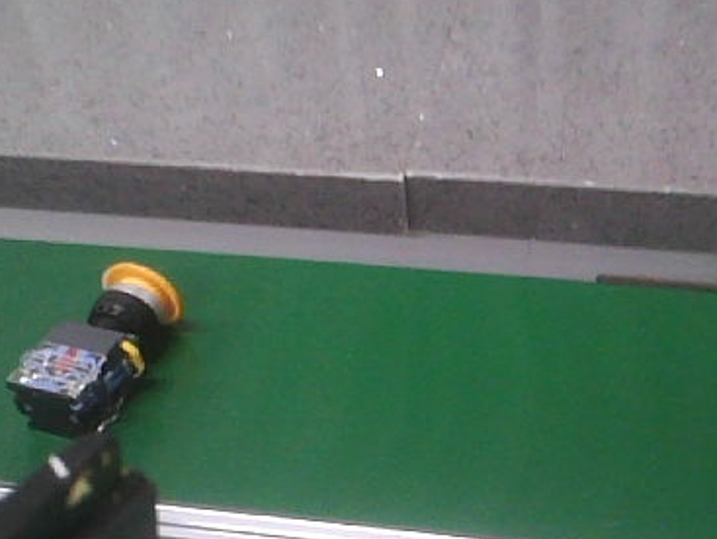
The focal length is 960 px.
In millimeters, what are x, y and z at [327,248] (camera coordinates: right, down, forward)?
(-17, -12, 538)

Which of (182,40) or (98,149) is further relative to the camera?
(182,40)

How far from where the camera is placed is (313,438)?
40.4 cm

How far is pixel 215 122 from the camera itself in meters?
0.551

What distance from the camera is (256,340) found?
44.8 cm

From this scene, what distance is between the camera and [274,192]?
1.702ft

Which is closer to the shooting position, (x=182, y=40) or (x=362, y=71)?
(x=362, y=71)

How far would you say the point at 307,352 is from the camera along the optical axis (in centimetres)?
44.1

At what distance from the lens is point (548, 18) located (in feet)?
2.063

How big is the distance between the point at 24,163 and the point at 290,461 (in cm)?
25.2

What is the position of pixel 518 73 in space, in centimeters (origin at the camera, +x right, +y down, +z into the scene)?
(9.7, -11.9, 57.3)

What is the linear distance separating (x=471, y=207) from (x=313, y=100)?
12.4cm

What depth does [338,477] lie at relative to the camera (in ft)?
1.273

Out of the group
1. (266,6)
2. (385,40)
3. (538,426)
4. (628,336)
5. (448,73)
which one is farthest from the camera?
(266,6)

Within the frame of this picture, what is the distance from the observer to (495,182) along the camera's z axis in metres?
0.491

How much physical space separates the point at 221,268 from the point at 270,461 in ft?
0.407

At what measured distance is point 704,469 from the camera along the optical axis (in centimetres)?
37.5

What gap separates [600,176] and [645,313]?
0.269ft

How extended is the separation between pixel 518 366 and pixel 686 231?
13.1 centimetres

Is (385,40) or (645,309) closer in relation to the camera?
(645,309)

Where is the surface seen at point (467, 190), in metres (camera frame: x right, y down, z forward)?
(0.057, -0.041, 0.497)

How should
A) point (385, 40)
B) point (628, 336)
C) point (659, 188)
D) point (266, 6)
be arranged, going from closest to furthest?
point (628, 336) < point (659, 188) < point (385, 40) < point (266, 6)
